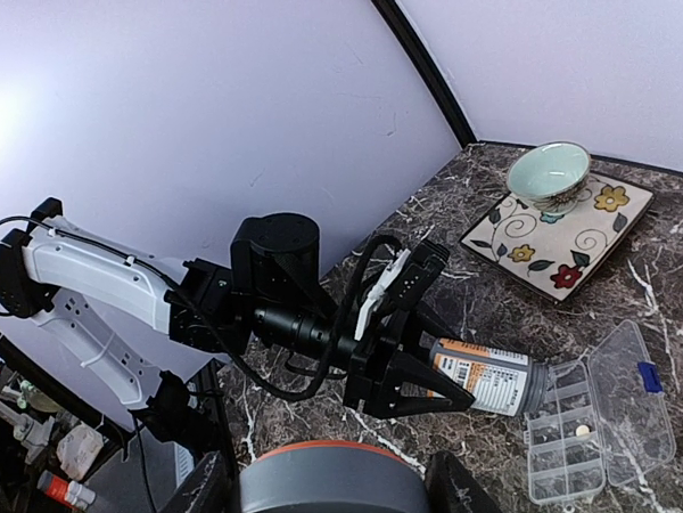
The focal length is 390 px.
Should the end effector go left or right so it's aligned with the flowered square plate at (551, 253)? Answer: right
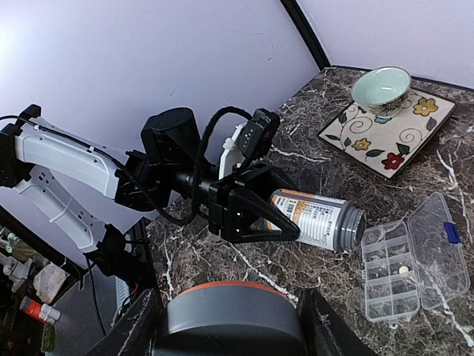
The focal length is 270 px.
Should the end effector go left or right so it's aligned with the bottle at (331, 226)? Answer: right
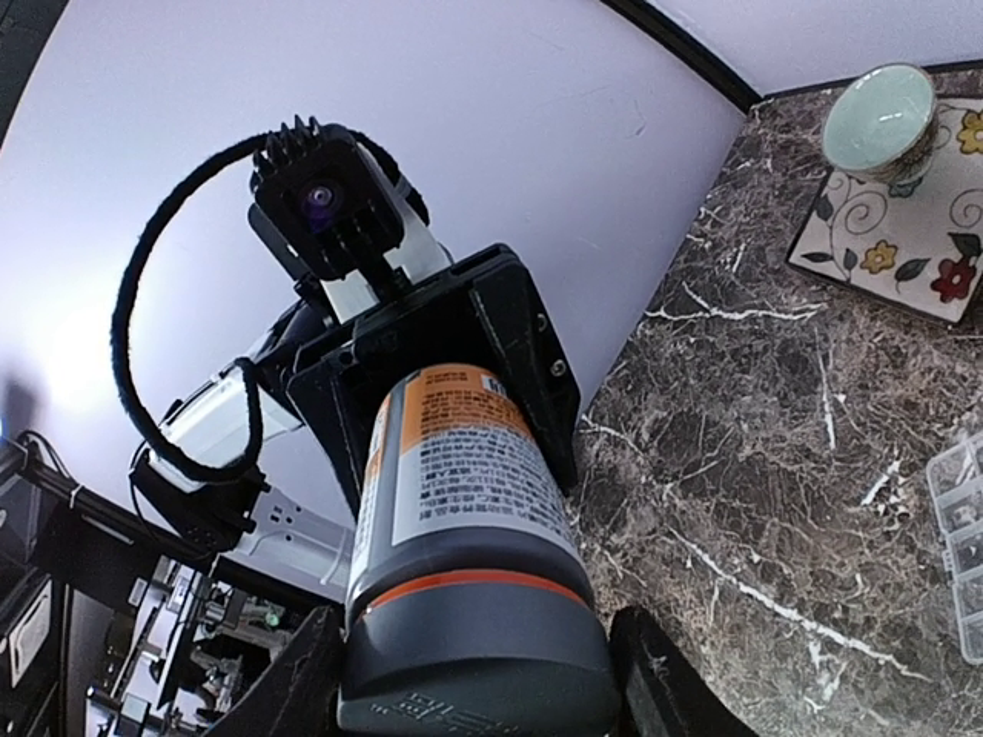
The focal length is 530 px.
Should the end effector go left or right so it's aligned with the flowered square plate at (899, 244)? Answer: right
